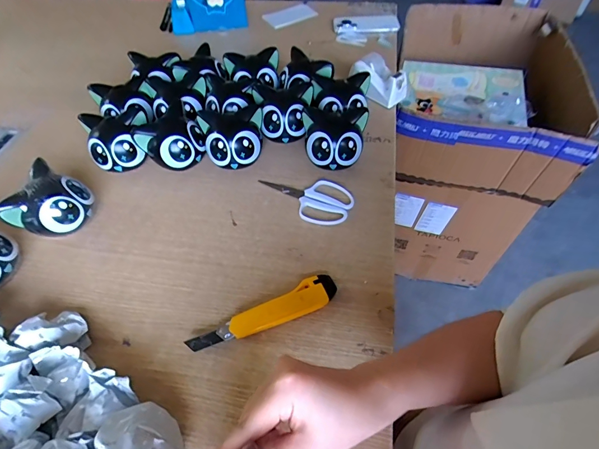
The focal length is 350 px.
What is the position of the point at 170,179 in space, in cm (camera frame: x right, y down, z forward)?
(-21.9, -7.5, 59.0)

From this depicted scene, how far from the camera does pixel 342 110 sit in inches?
23.29

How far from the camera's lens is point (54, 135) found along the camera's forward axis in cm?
67.5

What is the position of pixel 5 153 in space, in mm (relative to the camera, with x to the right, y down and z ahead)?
(-542, -132, 644)

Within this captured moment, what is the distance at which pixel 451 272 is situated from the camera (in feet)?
3.931

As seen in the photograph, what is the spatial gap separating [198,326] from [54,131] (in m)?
0.535

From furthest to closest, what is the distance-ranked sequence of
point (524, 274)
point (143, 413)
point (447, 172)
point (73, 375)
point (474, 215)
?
1. point (524, 274)
2. point (474, 215)
3. point (447, 172)
4. point (73, 375)
5. point (143, 413)

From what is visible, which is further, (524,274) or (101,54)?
(524,274)

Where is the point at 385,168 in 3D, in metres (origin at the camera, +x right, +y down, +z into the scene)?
(0.145, -0.094, 0.583)

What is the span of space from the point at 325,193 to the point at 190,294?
0.248m

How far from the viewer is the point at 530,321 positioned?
12.94 inches

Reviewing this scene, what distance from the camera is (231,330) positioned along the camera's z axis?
412 mm

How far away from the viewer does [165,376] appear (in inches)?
15.71

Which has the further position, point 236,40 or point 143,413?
point 236,40

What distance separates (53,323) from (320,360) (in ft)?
1.044

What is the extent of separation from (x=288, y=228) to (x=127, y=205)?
0.267 metres

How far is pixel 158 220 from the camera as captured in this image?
1.762ft

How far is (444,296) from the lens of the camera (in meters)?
1.274

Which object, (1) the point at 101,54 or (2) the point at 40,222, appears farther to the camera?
(1) the point at 101,54

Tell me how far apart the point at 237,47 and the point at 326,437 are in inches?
38.19

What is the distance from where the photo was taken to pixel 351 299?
1.467 ft

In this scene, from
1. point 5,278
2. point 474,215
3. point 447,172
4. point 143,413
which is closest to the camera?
point 143,413

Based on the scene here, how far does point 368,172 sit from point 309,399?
0.412m
